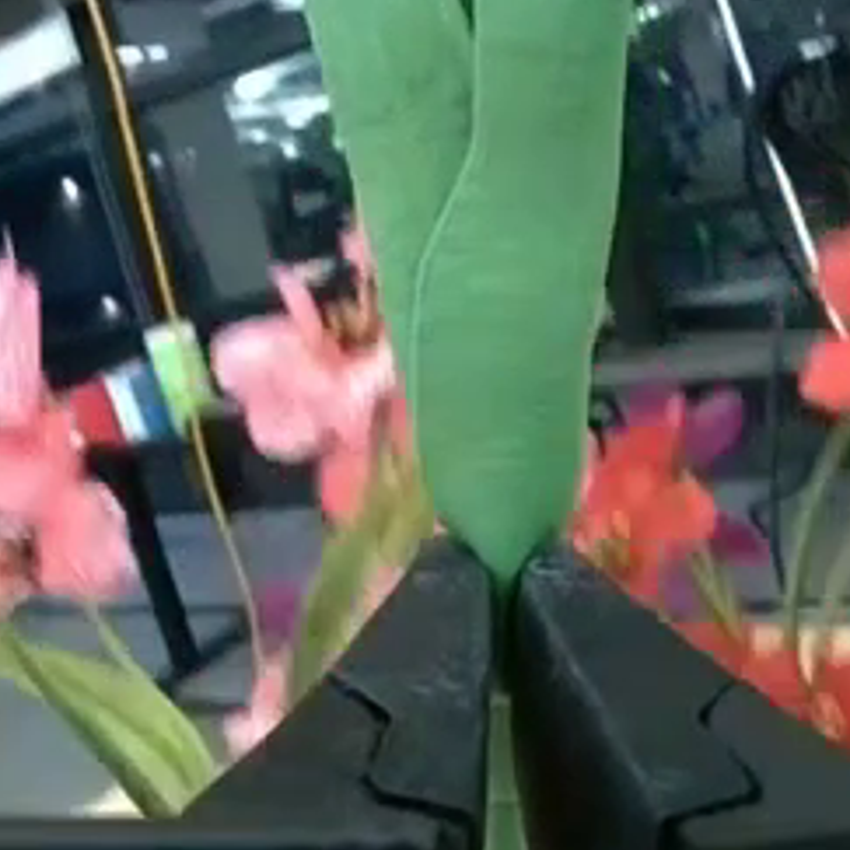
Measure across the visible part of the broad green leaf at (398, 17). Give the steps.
True span: about 1.3 cm
Edges: (317, 41), (458, 0)
Span in pixels = sqrt((458 - 317)^2 + (41 - 0)^2) = 147 px
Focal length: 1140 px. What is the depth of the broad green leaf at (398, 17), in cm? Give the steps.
Distance from the camera = focal length * true span / span in pixels = 1140 * 1.3 / 147 = 10.1 cm
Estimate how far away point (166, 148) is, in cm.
375.3
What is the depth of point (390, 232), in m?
0.107
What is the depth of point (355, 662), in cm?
7.8
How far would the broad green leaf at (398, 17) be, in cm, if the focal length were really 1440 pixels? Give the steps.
Distance from the camera = focal length * true span / span in pixels = 1440 * 1.3 / 147 = 12.7 cm
